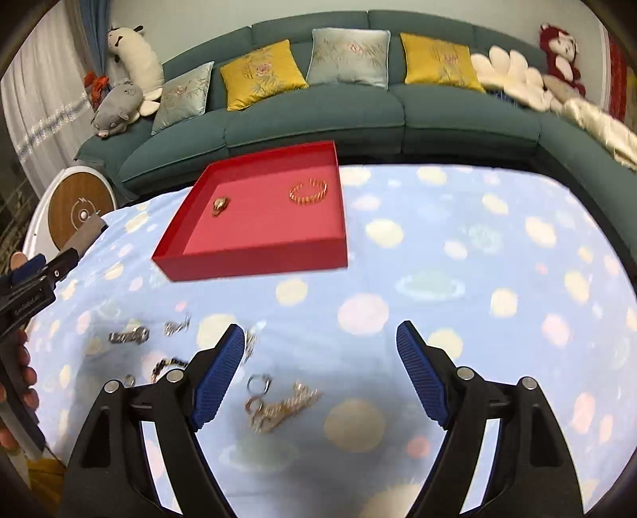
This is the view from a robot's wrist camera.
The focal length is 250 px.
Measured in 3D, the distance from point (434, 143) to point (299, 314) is 89.5 cm.
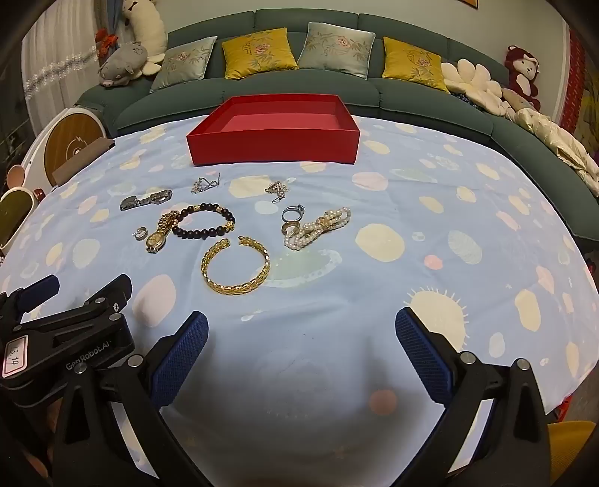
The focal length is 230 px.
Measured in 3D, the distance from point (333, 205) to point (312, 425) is 20.5 cm.
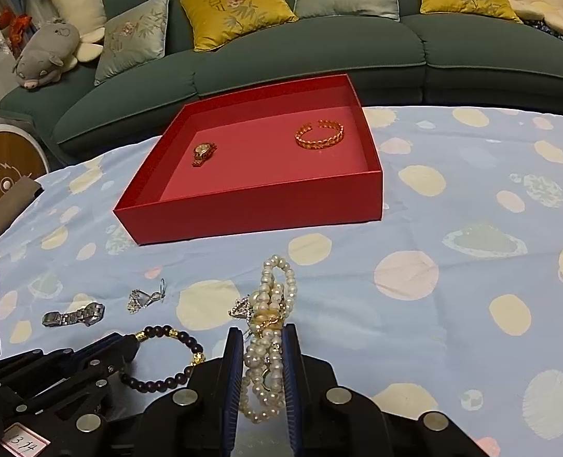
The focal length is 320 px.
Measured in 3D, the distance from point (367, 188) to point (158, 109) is 94.2 cm.
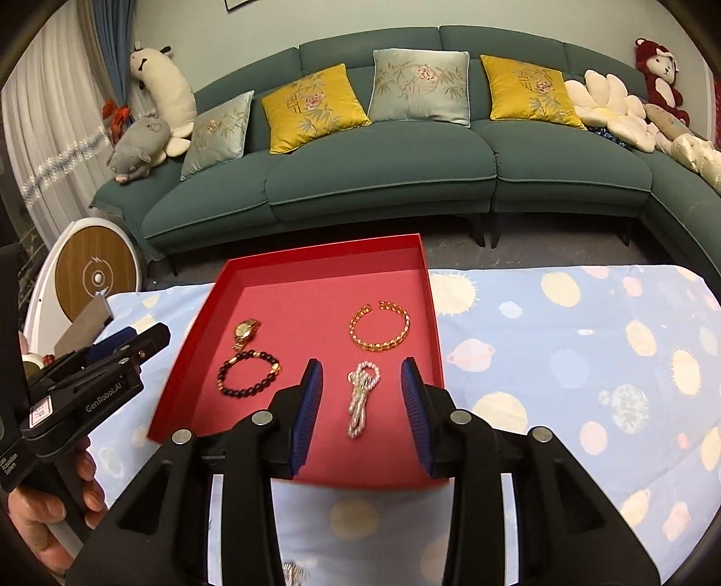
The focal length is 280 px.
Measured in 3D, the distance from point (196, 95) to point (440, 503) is 198.9 cm.
